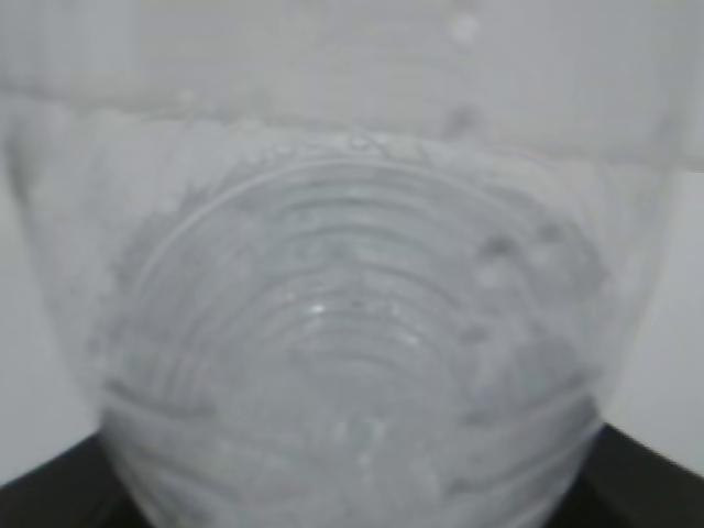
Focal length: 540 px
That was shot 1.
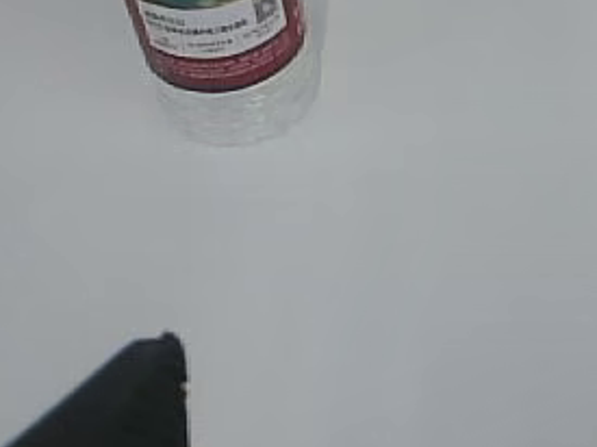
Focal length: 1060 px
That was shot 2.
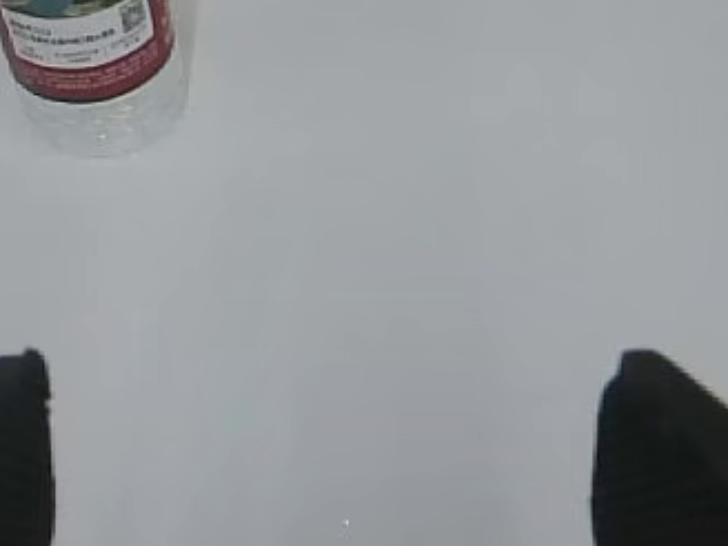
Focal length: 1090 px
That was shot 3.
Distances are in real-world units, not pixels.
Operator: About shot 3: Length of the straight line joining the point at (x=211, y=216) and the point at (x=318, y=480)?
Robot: About 10.9 cm, straight-line.
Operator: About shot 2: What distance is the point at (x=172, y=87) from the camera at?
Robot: The depth is 40.2 cm.
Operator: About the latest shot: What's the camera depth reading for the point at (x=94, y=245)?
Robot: Its depth is about 39.5 cm.
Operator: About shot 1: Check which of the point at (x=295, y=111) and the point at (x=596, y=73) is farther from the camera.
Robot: The point at (x=295, y=111) is farther.
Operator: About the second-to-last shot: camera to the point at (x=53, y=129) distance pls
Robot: Roughly 44.4 cm.
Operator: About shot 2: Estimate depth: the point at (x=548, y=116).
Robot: Depth: 41.9 cm.
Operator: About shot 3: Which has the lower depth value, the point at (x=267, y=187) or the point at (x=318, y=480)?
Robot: That's the point at (x=318, y=480).
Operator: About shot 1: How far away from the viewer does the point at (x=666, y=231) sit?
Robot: Depth: 31.7 cm.
